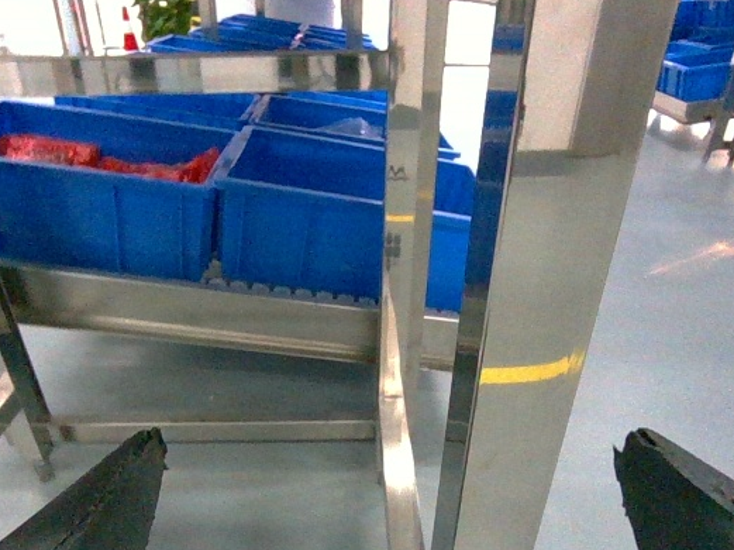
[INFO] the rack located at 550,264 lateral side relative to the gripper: Right.
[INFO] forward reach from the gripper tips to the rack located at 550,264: 3 inches.
